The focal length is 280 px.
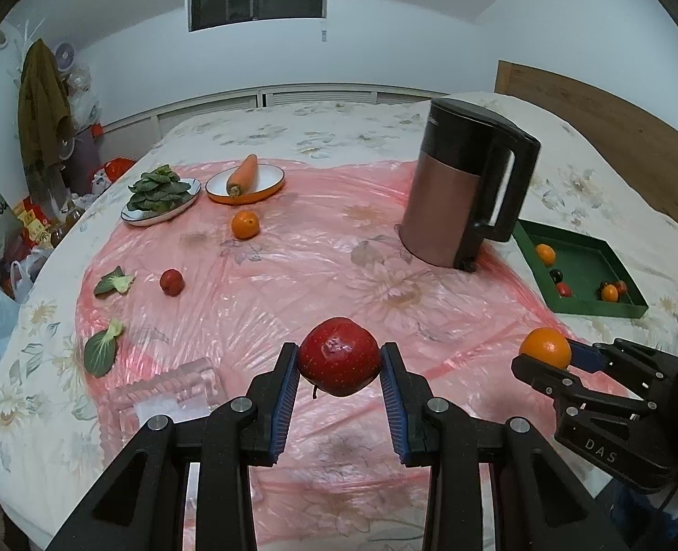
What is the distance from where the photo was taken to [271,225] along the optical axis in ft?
1.48

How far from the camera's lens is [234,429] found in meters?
0.07

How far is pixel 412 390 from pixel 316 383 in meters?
0.04

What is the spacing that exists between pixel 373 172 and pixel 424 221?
0.848 feet

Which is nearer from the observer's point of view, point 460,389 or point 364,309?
point 460,389

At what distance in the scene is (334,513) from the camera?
0.16 meters

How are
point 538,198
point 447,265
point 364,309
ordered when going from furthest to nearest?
1. point 538,198
2. point 447,265
3. point 364,309

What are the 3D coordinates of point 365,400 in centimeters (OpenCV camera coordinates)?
(2.4, 11.2, 23.5)

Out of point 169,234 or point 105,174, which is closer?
point 169,234

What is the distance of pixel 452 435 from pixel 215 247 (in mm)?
413

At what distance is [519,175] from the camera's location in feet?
0.85

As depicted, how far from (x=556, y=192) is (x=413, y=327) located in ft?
2.33

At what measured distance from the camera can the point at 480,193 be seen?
33.3 cm

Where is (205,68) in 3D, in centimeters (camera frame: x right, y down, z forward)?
(-89.6, -139.5, 137.0)

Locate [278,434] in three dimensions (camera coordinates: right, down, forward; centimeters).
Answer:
(-1.7, 4.5, 7.0)

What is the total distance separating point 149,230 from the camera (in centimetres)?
43.2

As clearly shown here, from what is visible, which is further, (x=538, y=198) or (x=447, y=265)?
(x=538, y=198)

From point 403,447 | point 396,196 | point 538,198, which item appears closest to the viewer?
point 403,447

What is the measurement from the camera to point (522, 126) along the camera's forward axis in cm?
78.5

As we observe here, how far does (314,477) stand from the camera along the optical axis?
7.18 inches

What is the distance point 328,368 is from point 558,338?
160 mm

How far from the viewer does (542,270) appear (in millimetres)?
375

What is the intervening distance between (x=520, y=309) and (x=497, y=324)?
58mm
